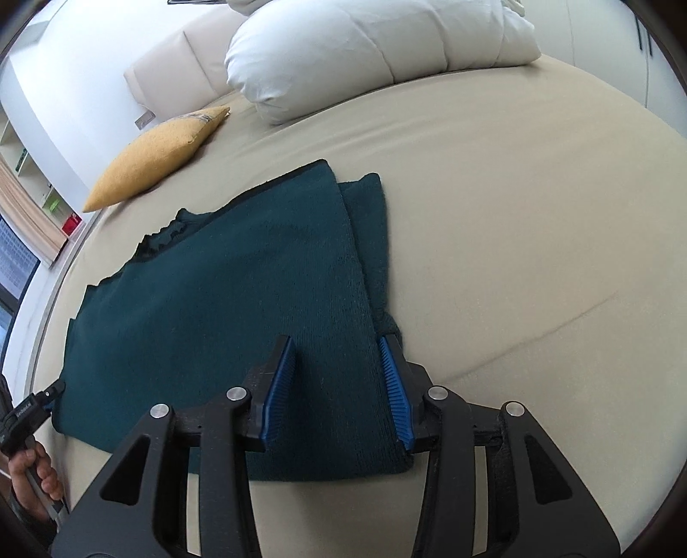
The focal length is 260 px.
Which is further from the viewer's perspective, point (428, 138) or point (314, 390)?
point (428, 138)

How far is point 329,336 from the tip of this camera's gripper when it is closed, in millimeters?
9

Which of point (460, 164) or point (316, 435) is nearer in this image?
point (316, 435)

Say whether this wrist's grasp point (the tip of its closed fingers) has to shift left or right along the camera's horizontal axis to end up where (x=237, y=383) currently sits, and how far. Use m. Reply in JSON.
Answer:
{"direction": "left", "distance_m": 0.056}

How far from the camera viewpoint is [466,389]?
0.094m

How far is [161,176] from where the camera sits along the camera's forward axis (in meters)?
0.519

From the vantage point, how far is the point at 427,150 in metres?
0.190

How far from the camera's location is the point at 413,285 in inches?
5.13

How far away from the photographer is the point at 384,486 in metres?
0.083

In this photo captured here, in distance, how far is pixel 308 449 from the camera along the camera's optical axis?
0.100 m

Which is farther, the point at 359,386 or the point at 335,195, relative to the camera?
the point at 335,195

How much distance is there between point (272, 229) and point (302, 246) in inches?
1.46

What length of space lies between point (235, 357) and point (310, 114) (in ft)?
1.276

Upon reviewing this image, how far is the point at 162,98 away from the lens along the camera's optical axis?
3.788 feet

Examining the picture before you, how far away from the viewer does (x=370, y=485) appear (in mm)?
85

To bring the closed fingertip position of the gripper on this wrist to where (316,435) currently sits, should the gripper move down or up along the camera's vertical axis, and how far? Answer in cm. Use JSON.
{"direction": "down", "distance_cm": 3.5}

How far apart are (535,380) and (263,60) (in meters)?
0.483

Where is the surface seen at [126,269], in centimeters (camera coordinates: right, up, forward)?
(-27.9, 1.0, 26.9)

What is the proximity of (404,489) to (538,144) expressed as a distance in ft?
0.864

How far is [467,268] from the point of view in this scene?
0.124 meters

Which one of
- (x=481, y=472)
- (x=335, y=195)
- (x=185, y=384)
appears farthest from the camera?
(x=335, y=195)

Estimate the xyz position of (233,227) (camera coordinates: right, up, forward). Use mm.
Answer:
(-91, 44, 218)

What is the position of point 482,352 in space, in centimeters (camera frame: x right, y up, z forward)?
(6.4, -3.3, 10.0)

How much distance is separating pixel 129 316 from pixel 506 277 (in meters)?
0.313

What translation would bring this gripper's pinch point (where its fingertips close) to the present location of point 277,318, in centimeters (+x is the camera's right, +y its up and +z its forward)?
(-3.4, 1.3, 1.6)

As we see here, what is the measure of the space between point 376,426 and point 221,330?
0.110 m

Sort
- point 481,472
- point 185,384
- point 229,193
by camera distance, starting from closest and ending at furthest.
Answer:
1. point 481,472
2. point 185,384
3. point 229,193
